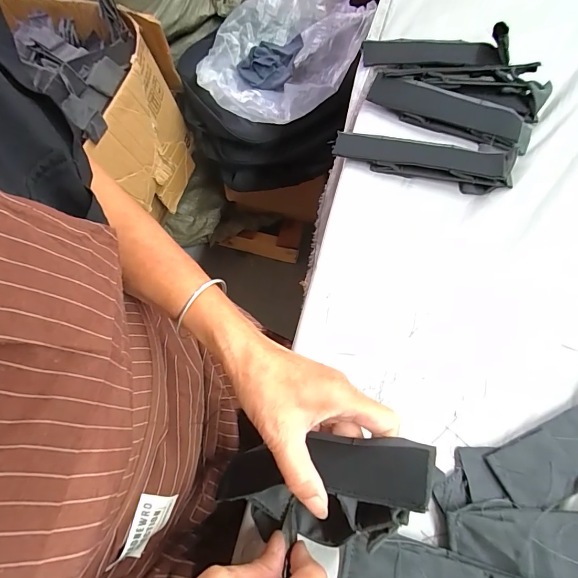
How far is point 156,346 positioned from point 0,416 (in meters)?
0.156

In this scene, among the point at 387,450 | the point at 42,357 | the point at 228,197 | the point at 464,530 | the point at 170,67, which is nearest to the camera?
the point at 42,357

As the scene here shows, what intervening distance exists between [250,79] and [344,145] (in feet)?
1.914

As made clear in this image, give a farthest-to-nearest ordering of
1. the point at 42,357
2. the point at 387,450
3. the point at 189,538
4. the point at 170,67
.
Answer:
the point at 170,67 > the point at 189,538 > the point at 387,450 > the point at 42,357

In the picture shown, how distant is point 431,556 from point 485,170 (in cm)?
35.8

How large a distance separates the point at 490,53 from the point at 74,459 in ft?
2.081

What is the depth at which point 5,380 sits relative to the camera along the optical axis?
0.487 feet

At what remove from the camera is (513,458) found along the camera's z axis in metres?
0.280

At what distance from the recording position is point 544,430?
0.287 m

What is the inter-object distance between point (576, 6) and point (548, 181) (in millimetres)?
317

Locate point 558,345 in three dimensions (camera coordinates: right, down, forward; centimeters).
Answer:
(24.0, 5.0, 32.3)

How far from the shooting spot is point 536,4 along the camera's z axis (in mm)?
481

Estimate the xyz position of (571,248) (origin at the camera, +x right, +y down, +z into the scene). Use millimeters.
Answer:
(287, -41, 367)

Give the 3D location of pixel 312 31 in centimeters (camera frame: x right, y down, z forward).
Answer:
(5.5, -62.0, 84.4)

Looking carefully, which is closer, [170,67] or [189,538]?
[189,538]

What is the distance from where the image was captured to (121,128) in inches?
27.45

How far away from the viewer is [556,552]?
251 mm

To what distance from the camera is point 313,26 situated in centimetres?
84.5

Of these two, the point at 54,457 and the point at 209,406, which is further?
the point at 209,406

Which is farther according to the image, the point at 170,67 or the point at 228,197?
the point at 228,197

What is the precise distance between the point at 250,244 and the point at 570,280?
3.040 feet

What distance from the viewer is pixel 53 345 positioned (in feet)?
0.529

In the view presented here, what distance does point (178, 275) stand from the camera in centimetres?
27.0
